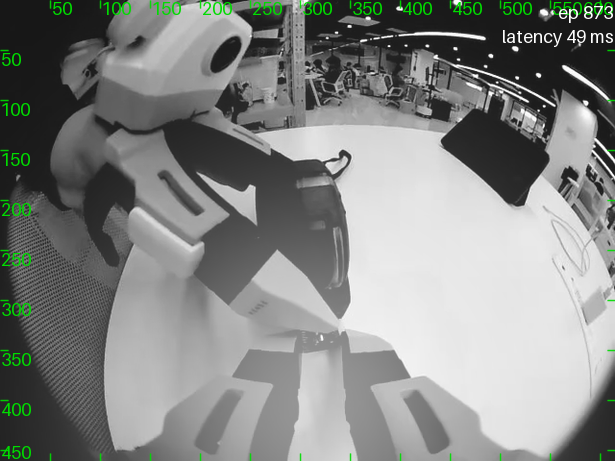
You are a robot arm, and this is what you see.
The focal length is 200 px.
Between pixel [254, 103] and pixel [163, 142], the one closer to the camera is pixel [163, 142].
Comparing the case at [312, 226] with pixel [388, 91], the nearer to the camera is the case at [312, 226].
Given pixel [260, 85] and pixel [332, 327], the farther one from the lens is pixel [260, 85].
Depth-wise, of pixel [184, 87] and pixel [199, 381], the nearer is pixel [184, 87].
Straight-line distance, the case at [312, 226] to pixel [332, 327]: 5 centimeters.
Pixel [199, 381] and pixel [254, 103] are 115 centimeters apart.
